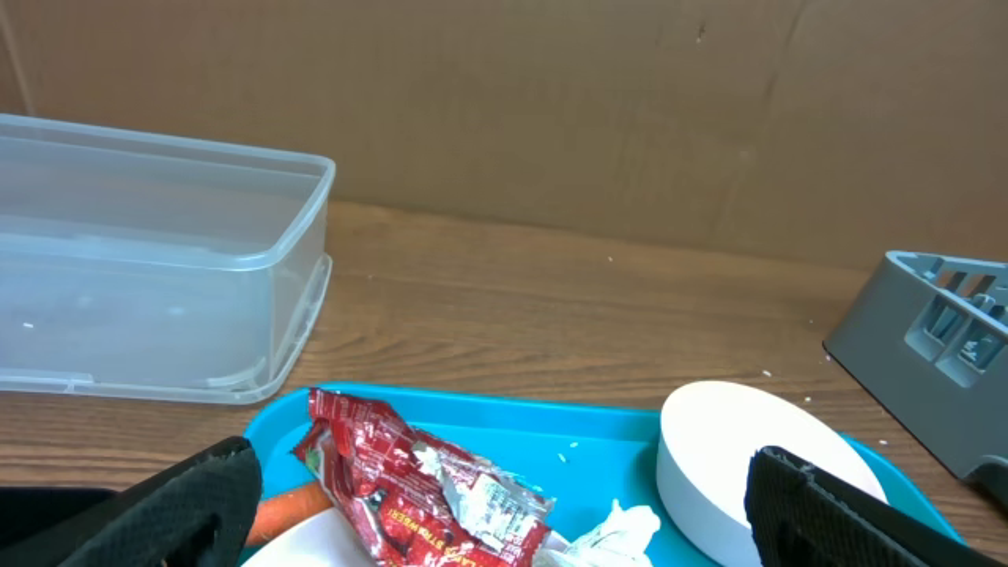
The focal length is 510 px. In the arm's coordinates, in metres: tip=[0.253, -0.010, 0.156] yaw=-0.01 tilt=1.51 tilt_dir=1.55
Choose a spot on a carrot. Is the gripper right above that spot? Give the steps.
Carrot: pixel (292, 506)
Spot straight below the gripper: below the image
Error right in the image ≈ -0.071 m
Error up in the image ≈ 0.083 m
Image right, in the arm's axes = (cos(yaw), sin(yaw)) = (cos(-0.01), sin(-0.01)) = (1.000, -0.010)
Image up, in the arm's axes = (-sin(yaw), cos(yaw)) = (0.010, 1.000)
Move = error right × image right + error up × image up = -0.071 × (1.000, -0.010) + 0.083 × (0.010, 1.000) = (-0.070, 0.084) m
Target = tip + move = (0.253, -0.010) + (-0.070, 0.084) = (0.183, 0.074) m
Distance to move = √((-0.070)² + 0.084²) = 0.109 m
Lined up (within 0.02 m)? 0.109 ≥ 0.02, so no
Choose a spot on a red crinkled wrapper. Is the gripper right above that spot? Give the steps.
Red crinkled wrapper: pixel (358, 443)
Spot straight below the gripper: below the image
Error right in the image ≈ -0.045 m
Error up in the image ≈ 0.095 m
Image right, in the arm's axes = (cos(yaw), sin(yaw)) = (cos(-0.01), sin(-0.01)) = (1.000, -0.010)
Image up, in the arm's axes = (-sin(yaw), cos(yaw)) = (0.010, 1.000)
Move = error right × image right + error up × image up = -0.045 × (1.000, -0.010) + 0.095 × (0.010, 1.000) = (-0.044, 0.095) m
Target = tip + move = (0.253, -0.010) + (-0.044, 0.095) = (0.209, 0.085) m
Distance to move = √((-0.044)² + 0.095²) = 0.105 m
Lined up (within 0.02 m)? 0.105 ≥ 0.02, so no
